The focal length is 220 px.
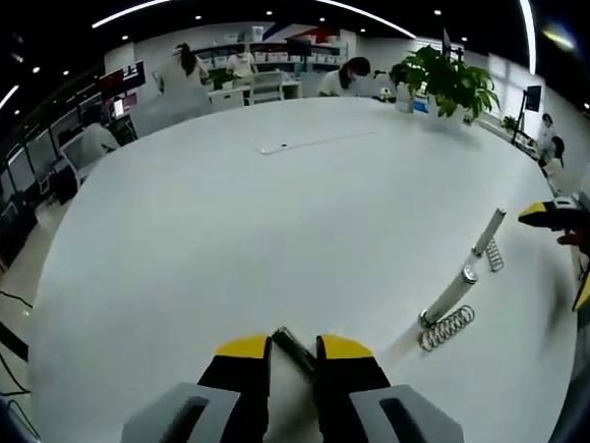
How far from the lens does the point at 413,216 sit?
0.715 ft

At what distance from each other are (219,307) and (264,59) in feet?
18.09

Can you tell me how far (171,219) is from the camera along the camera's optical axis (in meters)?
0.23

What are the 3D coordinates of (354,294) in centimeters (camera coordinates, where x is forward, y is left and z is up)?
(14.8, -4.4, -5.4)

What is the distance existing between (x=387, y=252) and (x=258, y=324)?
0.407 ft

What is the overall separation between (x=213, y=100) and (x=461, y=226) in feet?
9.20

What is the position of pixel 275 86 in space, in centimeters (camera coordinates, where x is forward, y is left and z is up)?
(249.2, 27.3, 183.3)

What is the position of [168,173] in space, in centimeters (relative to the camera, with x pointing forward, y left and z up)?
(33.2, 22.6, 8.9)

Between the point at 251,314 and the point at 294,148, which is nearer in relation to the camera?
the point at 251,314

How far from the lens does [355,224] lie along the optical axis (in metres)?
0.21

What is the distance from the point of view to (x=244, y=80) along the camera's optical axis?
2.47 meters

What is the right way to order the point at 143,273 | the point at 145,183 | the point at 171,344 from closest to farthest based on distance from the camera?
the point at 171,344 → the point at 143,273 → the point at 145,183

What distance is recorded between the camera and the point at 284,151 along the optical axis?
1.202 ft

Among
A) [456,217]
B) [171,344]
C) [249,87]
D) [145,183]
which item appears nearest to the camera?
[171,344]

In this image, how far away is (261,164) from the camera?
0.33 meters

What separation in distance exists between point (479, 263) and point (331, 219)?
0.17m

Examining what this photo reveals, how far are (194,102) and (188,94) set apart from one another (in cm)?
6.4

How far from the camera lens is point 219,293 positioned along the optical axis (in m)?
0.15

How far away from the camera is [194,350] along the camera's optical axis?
0.11m

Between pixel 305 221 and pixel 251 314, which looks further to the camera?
pixel 305 221

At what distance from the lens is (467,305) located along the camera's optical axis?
0.13m

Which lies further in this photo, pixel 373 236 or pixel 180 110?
pixel 180 110

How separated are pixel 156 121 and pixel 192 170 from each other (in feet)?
2.73
